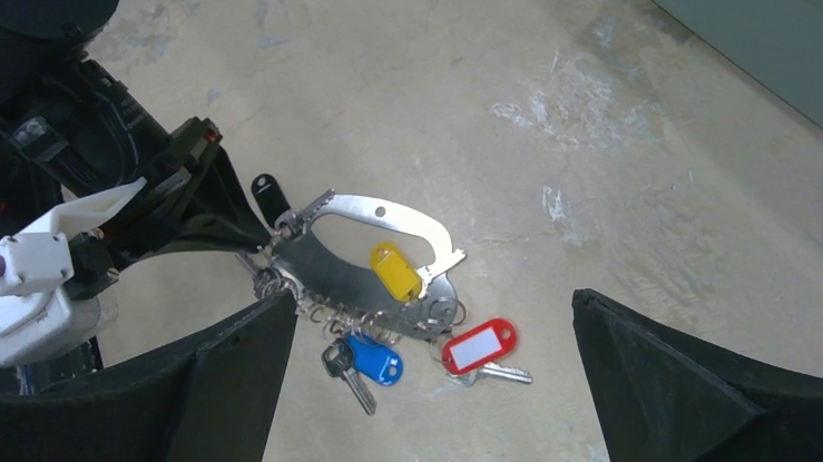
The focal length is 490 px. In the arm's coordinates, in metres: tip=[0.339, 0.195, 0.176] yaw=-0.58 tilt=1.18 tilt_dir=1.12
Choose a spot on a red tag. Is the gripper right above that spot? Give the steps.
Red tag: at (485, 344)
Where the gripper would land: (512, 332)
Error right in the image: about -0.017 m
Error up in the image: about -0.007 m
Image right, in the arm's axes = (cos(yaw), sin(yaw)) = (cos(-0.58), sin(-0.58)) = (0.836, -0.548)
Image up, in the arm's axes = (-sin(yaw), cos(yaw)) = (0.548, 0.836)
Move = error right * image right + error up * image up = -0.017 * (0.836, -0.548) + (-0.007) * (0.548, 0.836) = (-0.018, 0.003) m
Target = tip + move = (0.339, 0.195) + (-0.018, 0.003) = (0.321, 0.198) m
Distance to move = sqrt((-0.018)^2 + 0.003^2) = 0.018 m
Lined up (within 0.02 m)? 0.018 < 0.02, so yes
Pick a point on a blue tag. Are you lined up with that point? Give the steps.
Blue tag: at (376, 362)
Where the gripper would land: (512, 332)
Error right in the image: about -0.088 m
Error up in the image: about -0.017 m
Image right, in the arm's axes = (cos(yaw), sin(yaw)) = (cos(-0.58), sin(-0.58)) = (0.836, -0.548)
Image up, in the arm's axes = (-sin(yaw), cos(yaw)) = (0.548, 0.836)
Move = error right * image right + error up * image up = -0.088 * (0.836, -0.548) + (-0.017) * (0.548, 0.836) = (-0.083, 0.034) m
Target = tip + move = (0.339, 0.195) + (-0.083, 0.034) = (0.256, 0.229) m
Distance to move = sqrt((-0.083)^2 + 0.034^2) = 0.090 m
Lined up (within 0.02 m)? 0.090 >= 0.02, so no
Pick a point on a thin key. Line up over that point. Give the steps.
Thin key: at (337, 355)
Where the gripper would land: (512, 332)
Error right in the image: about -0.117 m
Error up in the image: about -0.012 m
Image right, in the arm's axes = (cos(yaw), sin(yaw)) = (cos(-0.58), sin(-0.58)) = (0.836, -0.548)
Image up, in the arm's axes = (-sin(yaw), cos(yaw)) = (0.548, 0.836)
Move = error right * image right + error up * image up = -0.117 * (0.836, -0.548) + (-0.012) * (0.548, 0.836) = (-0.104, 0.054) m
Target = tip + move = (0.339, 0.195) + (-0.104, 0.054) = (0.235, 0.249) m
Distance to move = sqrt((-0.104)^2 + 0.054^2) = 0.117 m
Already lined up (within 0.02 m)? 0.117 >= 0.02, so no
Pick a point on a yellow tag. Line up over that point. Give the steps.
Yellow tag: at (402, 283)
Where the gripper would land: (512, 332)
Error right in the image: about -0.072 m
Error up in the image: about 0.033 m
Image right, in the arm's axes = (cos(yaw), sin(yaw)) = (cos(-0.58), sin(-0.58)) = (0.836, -0.548)
Image up, in the arm's axes = (-sin(yaw), cos(yaw)) = (0.548, 0.836)
Move = error right * image right + error up * image up = -0.072 * (0.836, -0.548) + 0.033 * (0.548, 0.836) = (-0.042, 0.067) m
Target = tip + move = (0.339, 0.195) + (-0.042, 0.067) = (0.297, 0.262) m
Distance to move = sqrt((-0.042)^2 + 0.067^2) = 0.079 m
Already lined up (within 0.02 m)? 0.079 >= 0.02, so no
